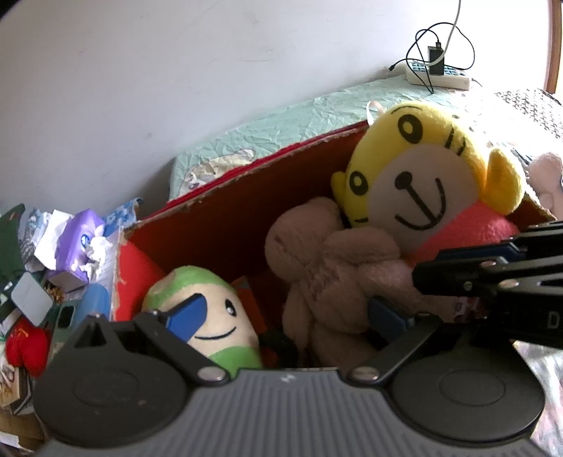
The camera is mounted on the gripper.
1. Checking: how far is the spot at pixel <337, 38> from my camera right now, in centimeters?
Approximately 44.8 centimeters.
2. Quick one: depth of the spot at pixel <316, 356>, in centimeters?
Maybe 16.3 centimeters.
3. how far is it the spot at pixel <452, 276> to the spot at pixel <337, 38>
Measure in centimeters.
It comes to 56.6 centimeters.
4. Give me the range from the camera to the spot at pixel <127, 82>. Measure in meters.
0.380 meters, roughly.
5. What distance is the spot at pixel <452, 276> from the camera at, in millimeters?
100 millimeters.
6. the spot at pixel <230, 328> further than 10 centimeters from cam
yes
